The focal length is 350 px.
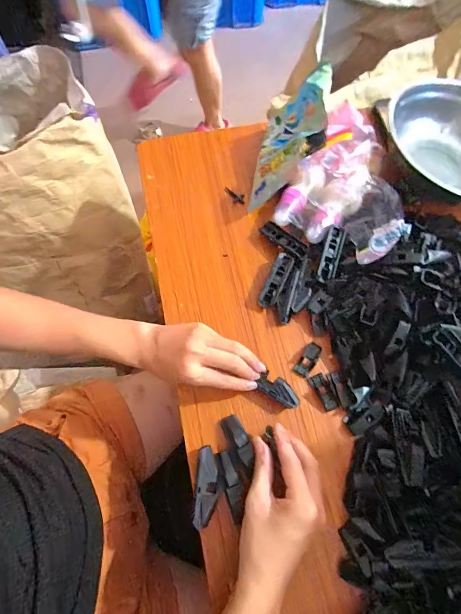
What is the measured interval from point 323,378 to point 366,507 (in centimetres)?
12.9

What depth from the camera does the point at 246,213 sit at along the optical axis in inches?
18.83

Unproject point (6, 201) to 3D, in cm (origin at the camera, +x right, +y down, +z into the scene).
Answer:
(-38.1, -17.9, 58.9)

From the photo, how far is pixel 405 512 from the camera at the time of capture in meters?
0.311

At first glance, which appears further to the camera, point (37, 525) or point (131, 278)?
point (131, 278)

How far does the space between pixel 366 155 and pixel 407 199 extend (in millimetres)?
91

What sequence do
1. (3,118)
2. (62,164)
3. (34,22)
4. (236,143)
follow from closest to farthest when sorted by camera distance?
1. (236,143)
2. (62,164)
3. (3,118)
4. (34,22)

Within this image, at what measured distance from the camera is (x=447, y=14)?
61.7 centimetres

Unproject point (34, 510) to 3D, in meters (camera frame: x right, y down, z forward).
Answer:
(-0.200, 0.208, 0.354)

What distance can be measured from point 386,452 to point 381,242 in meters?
0.225

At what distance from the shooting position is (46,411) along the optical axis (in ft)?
1.701

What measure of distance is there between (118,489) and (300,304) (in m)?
0.339

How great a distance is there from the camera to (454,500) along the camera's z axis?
0.998ft

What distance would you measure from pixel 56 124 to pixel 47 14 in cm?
154.3

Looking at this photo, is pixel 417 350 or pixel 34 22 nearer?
pixel 417 350

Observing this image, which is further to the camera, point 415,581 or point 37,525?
point 37,525

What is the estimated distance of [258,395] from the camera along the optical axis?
38.7cm

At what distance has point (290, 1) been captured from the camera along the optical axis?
1.671m

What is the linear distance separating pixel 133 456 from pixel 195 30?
988 millimetres

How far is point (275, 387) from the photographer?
375mm

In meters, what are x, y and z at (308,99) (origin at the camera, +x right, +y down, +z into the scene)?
(0.098, -0.259, 0.433)

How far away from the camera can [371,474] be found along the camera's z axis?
336 millimetres

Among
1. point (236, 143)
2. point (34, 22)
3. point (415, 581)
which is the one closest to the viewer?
point (415, 581)
